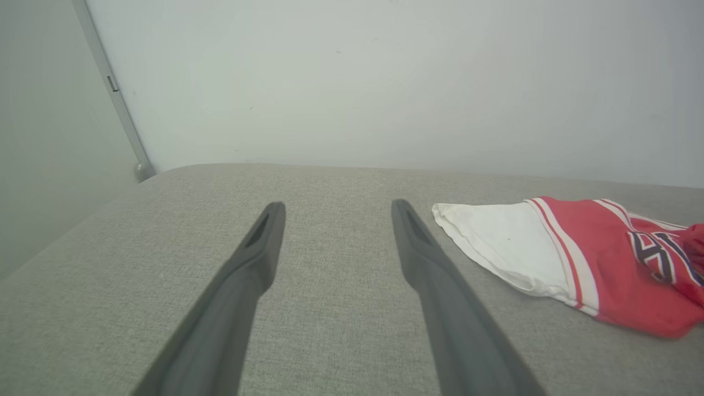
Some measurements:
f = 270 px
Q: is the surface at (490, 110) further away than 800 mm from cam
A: no
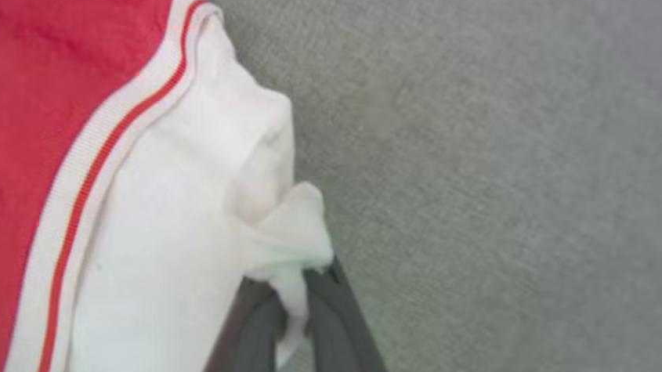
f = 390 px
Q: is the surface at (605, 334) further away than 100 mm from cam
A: yes
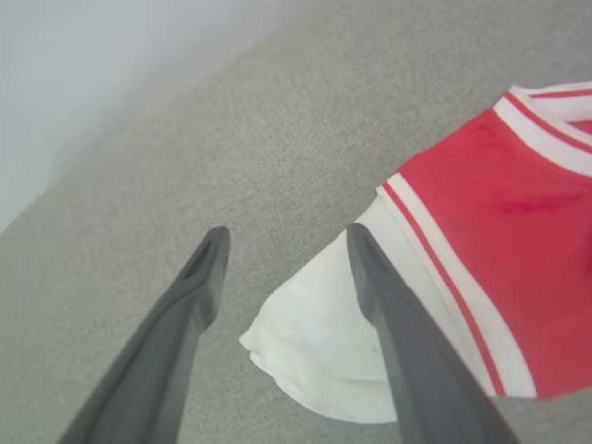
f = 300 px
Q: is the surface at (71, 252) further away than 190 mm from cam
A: yes
